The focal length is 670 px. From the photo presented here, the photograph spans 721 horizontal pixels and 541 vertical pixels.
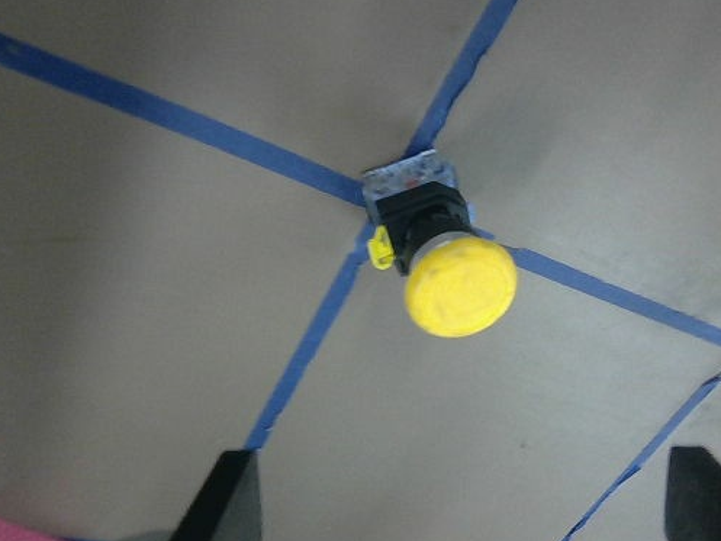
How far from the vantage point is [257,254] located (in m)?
0.287

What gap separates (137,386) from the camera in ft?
1.012

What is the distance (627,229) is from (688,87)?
0.226 feet

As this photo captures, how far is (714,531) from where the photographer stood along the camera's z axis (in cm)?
10.6

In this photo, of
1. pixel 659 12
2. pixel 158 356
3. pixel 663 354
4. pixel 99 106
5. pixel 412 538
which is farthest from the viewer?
pixel 412 538

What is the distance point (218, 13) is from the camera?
23.9 centimetres

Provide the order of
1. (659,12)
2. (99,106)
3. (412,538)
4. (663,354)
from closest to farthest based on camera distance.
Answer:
(99,106) < (659,12) < (663,354) < (412,538)

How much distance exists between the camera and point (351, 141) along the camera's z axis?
0.885ft

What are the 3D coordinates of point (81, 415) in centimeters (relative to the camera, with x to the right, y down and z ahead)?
(-12.6, 6.6, 31.1)

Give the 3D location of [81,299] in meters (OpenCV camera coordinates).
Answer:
(-0.114, 0.012, 0.284)

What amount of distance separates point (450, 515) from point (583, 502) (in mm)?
88

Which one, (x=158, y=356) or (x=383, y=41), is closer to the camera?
(x=383, y=41)

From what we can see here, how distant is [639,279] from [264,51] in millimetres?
212

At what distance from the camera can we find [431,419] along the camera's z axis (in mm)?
350

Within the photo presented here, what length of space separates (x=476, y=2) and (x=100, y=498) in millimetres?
285

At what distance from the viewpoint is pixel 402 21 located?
0.251 m

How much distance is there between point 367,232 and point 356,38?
3.15 inches

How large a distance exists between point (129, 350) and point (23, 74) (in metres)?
0.119

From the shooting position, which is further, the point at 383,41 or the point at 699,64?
the point at 699,64

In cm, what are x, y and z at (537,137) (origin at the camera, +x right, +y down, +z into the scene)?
(7.6, -5.7, 28.4)

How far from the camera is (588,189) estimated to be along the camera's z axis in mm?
302

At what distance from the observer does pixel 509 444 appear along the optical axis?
1.213 feet

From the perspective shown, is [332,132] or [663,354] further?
[663,354]
